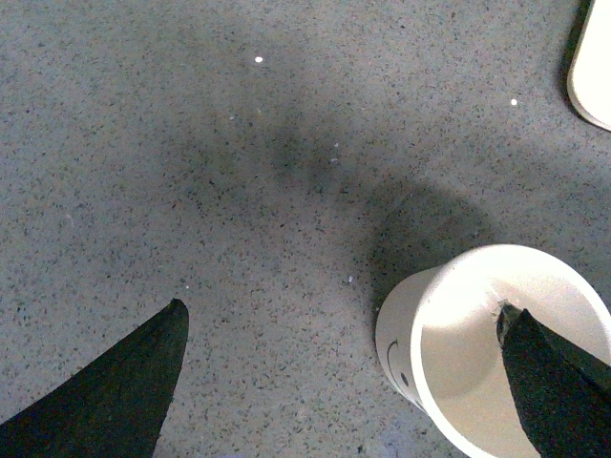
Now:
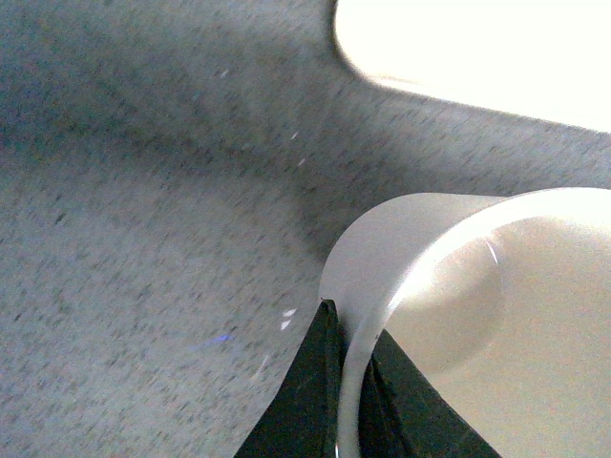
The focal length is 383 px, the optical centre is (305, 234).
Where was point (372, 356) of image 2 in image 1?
on the gripper
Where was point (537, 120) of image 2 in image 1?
out of view
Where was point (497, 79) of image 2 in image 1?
out of view
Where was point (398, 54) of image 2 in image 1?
out of view
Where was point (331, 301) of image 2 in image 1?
on the gripper
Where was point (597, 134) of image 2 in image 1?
out of view
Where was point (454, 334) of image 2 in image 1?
out of view
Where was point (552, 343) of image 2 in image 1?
out of view
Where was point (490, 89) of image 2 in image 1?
out of view
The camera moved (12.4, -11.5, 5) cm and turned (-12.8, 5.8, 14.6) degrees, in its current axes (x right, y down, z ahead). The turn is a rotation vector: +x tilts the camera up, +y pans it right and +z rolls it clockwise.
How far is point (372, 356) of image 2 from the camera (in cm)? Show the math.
Match in image 1: it moves with the camera, so can't triangulate
Depth: about 7.6 cm
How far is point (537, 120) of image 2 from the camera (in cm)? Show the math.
Match in image 1: out of view, so can't triangulate
Depth: about 23.3 cm
